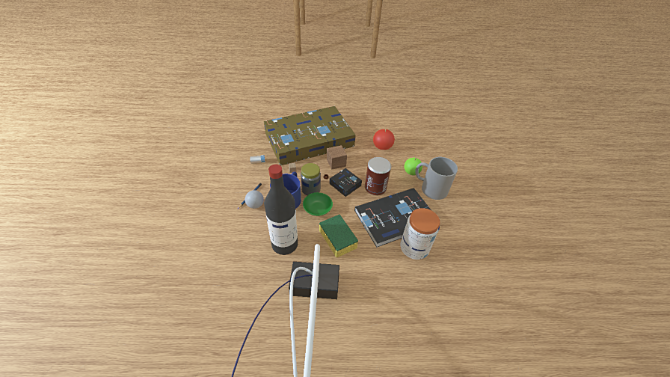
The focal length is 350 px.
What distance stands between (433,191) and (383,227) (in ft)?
0.720

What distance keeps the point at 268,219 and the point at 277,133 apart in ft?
1.529

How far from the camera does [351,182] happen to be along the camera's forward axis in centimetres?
113.6

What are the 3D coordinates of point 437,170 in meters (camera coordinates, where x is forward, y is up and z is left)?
(1.154, 0.061, -0.342)

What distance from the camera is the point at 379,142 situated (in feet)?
4.094

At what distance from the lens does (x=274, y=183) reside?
31.27 inches

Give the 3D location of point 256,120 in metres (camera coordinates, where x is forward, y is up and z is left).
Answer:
(1.390, 0.274, 0.313)

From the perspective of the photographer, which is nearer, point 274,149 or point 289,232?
point 289,232

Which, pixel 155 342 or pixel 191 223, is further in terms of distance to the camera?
pixel 191 223

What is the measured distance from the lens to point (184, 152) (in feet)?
4.094

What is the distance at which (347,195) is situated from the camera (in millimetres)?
1132

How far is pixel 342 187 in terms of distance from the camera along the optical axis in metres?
1.119

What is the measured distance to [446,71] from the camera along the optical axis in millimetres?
1708

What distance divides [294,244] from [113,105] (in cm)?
104.2

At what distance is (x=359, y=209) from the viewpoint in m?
1.071

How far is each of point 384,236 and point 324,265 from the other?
209 millimetres

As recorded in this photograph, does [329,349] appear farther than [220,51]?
No
